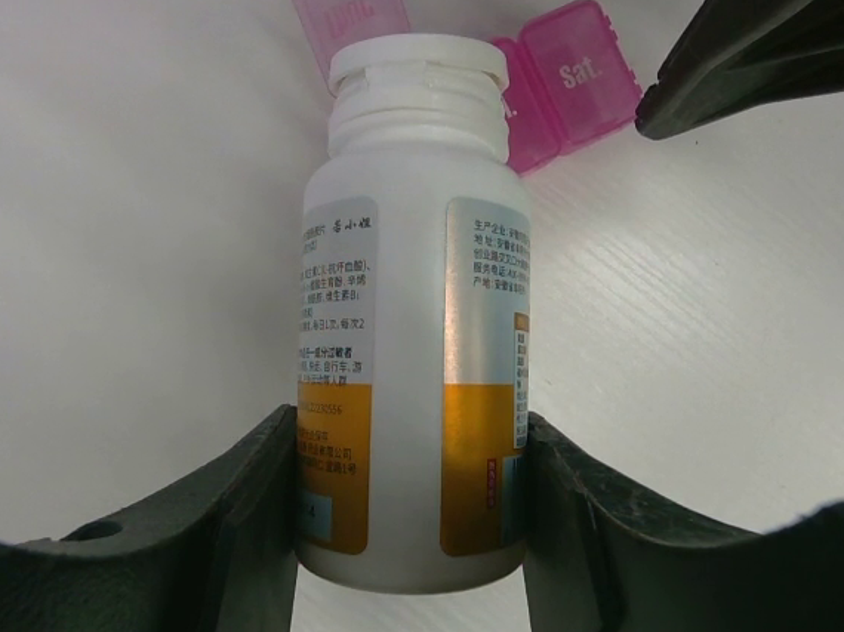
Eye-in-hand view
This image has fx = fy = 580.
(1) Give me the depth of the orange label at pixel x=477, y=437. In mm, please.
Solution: 108
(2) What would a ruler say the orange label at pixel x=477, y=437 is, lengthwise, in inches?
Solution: 2.6
